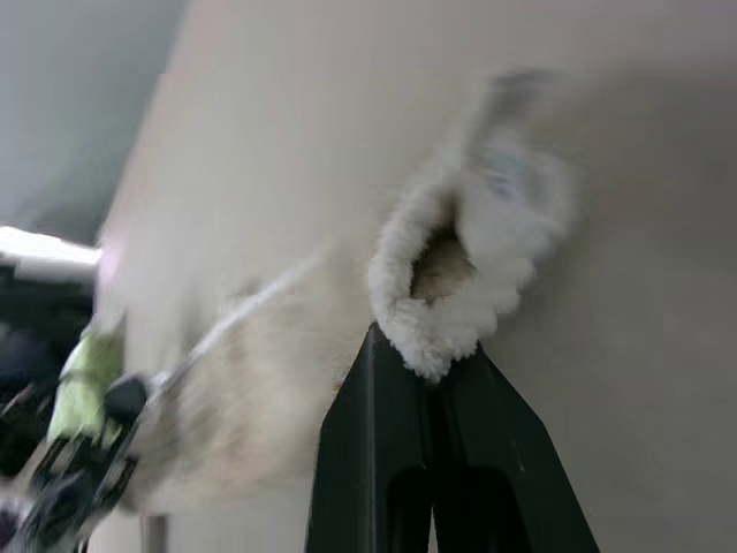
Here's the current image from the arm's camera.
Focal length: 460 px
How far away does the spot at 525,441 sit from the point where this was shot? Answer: 0.062 m
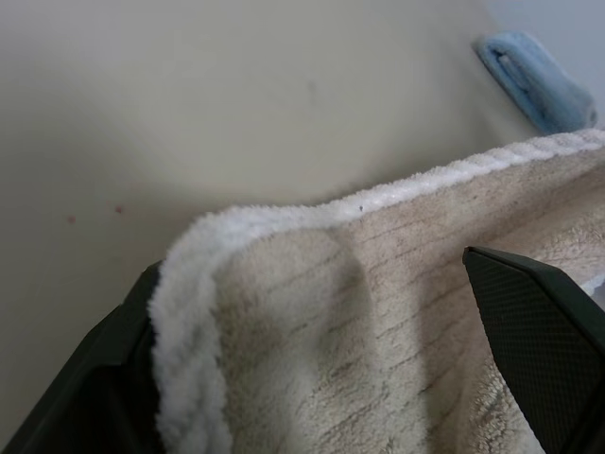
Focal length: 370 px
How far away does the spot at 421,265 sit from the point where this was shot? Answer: 0.123 m
